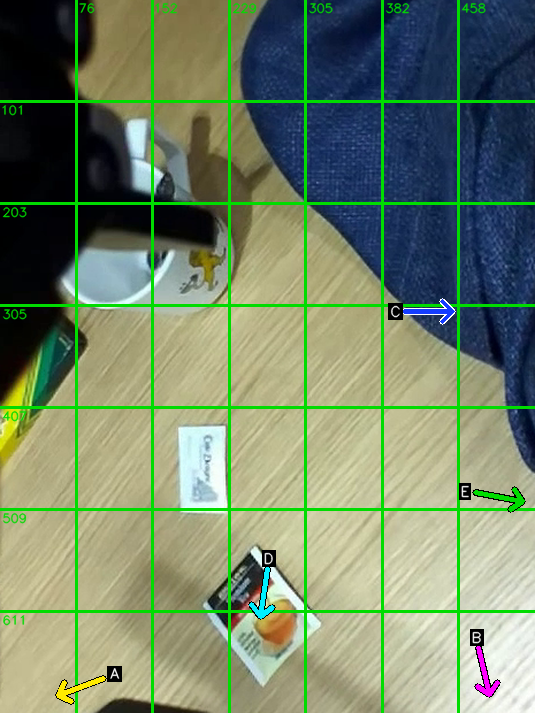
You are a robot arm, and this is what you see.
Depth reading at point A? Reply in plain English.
The camera is 61.1 centimeters from point A.
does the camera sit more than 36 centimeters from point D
Yep.
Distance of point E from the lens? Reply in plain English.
47.8 centimeters from the camera.
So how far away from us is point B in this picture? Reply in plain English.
Approximately 47.5 centimeters.
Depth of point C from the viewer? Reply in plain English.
47.6 centimeters or so.
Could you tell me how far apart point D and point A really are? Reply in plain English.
Approximately 17.6 centimeters.
